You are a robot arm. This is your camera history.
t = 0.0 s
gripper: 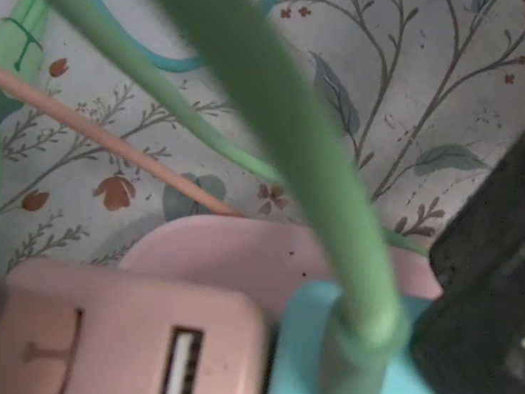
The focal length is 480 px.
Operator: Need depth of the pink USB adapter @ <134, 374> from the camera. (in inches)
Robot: It's 2.8 in away.
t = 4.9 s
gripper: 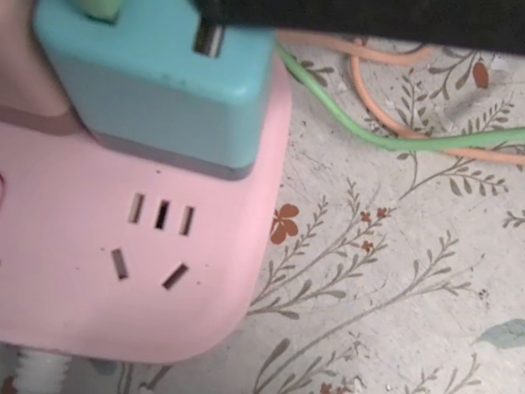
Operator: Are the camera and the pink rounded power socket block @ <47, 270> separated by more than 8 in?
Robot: no
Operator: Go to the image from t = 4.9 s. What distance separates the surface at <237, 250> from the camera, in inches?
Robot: Estimated at 5.2 in.
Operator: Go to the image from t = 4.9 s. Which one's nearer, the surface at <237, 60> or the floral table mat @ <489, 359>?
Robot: The surface at <237, 60> is closest.
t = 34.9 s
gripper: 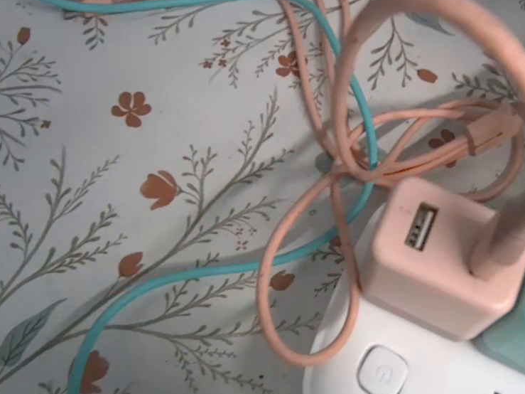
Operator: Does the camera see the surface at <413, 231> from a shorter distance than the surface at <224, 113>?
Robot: yes
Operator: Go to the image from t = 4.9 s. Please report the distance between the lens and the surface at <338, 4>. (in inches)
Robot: About 3.2 in.
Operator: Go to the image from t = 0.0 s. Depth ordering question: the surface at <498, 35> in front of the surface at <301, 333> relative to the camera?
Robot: no
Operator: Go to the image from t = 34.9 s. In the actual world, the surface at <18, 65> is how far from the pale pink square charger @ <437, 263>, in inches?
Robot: 8.5 in or so.
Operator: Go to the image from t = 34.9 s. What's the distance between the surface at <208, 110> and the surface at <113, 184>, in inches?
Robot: They're about 2.0 in apart.
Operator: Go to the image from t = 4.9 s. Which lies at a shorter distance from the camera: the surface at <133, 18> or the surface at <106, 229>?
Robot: The surface at <133, 18> is the nearer one.
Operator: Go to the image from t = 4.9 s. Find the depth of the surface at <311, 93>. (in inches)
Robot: It's about 7.1 in away.
